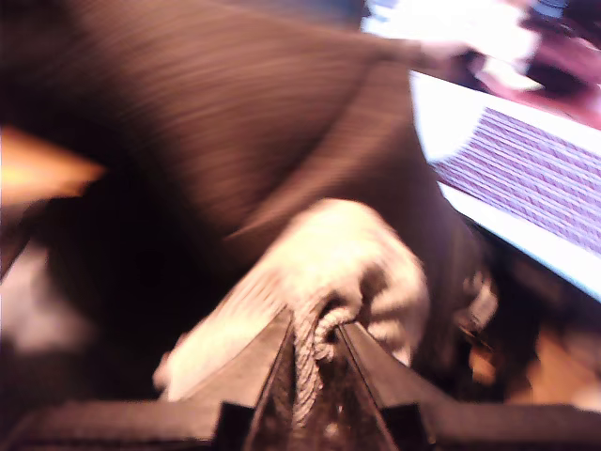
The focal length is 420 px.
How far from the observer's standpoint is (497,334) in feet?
1.664

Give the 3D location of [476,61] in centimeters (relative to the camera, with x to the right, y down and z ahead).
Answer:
(20.5, -20.0, 51.5)

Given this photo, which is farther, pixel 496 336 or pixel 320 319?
pixel 496 336

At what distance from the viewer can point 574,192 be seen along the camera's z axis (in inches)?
18.95

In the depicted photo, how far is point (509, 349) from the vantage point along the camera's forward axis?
494 mm

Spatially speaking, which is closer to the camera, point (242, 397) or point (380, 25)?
point (242, 397)

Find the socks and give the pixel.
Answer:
(329,272)

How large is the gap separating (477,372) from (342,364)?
411mm

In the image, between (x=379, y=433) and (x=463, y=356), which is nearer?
(x=379, y=433)

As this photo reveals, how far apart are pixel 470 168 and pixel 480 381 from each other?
0.262 metres

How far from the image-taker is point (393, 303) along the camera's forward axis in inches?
5.04

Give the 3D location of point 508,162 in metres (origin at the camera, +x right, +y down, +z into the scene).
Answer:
(0.246, -0.080, 0.520)

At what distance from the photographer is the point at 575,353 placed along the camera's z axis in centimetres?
54.0

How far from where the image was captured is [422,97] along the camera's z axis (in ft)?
1.873

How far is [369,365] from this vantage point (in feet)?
0.301

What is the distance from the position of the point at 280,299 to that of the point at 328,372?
0.024 metres

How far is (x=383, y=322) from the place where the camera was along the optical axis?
0.413ft

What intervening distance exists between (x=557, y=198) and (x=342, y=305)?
47.4 centimetres
